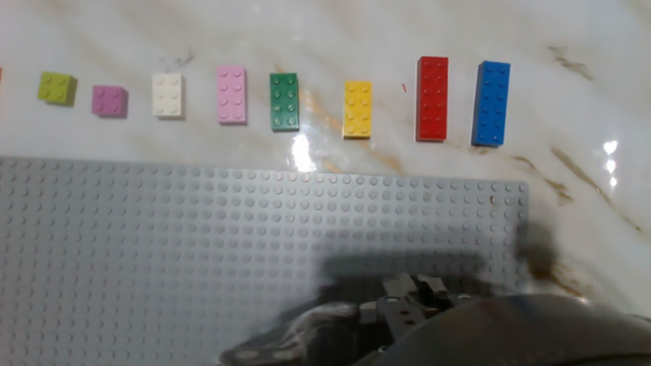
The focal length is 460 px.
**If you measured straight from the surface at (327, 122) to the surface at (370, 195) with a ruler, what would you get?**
approximately 51 mm

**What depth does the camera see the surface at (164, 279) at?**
approximately 264 mm

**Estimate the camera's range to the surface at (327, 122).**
approximately 274 mm

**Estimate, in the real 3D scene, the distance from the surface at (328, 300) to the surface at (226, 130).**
approximately 116 mm

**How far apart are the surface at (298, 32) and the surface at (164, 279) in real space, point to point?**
approximately 165 mm

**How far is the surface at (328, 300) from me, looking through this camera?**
approximately 266 mm

